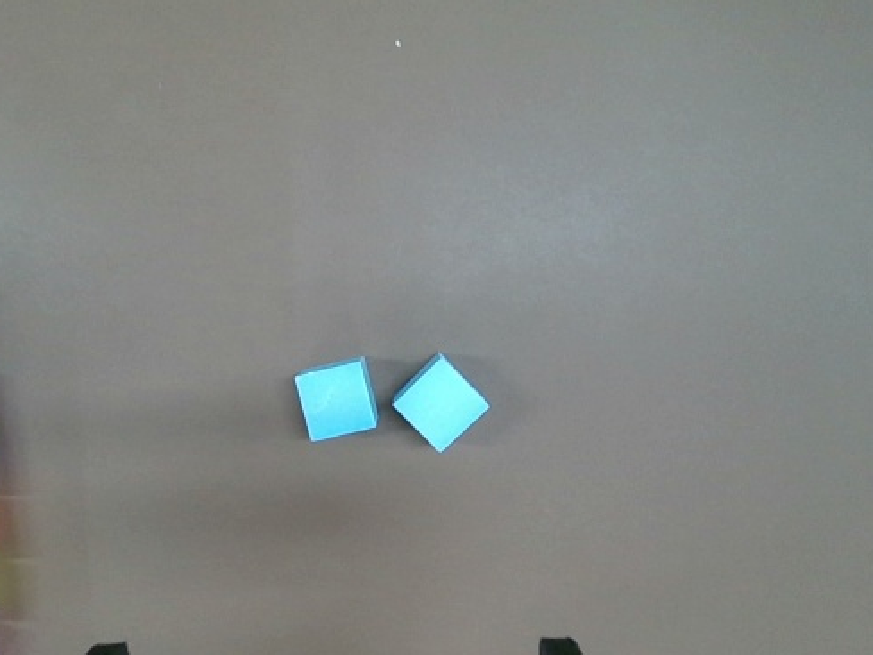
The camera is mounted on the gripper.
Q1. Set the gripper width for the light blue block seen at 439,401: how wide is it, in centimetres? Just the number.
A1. 6.4

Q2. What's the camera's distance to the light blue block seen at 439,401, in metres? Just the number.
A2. 0.606

